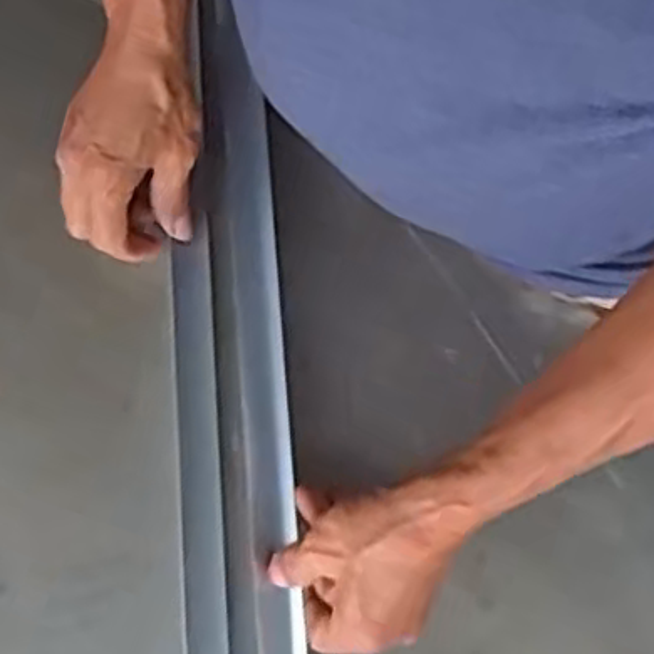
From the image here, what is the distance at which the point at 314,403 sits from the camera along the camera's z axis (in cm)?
63.4

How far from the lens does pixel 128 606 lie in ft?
2.01

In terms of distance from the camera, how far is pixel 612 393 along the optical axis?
47.7 centimetres

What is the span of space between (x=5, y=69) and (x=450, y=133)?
37.7 centimetres

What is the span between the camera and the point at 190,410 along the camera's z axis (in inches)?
25.06

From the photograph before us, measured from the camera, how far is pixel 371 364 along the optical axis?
64.5cm

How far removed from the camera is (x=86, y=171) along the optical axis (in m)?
0.59

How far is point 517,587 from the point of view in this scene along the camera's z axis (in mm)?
622

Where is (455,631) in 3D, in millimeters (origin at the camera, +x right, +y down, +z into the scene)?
(73, 176, 615)

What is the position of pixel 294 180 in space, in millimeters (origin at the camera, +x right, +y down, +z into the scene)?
(-21, -92, 659)

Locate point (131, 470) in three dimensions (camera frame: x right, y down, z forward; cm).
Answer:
(-11.9, 8.7, 63.3)

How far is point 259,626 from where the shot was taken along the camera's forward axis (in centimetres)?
60.5

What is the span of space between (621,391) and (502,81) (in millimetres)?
160

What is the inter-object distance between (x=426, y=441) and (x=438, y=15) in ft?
1.05

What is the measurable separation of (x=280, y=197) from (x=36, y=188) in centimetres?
16.2

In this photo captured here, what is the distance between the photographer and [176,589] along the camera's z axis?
0.61 m

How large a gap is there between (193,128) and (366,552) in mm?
255

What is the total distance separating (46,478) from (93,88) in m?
0.24
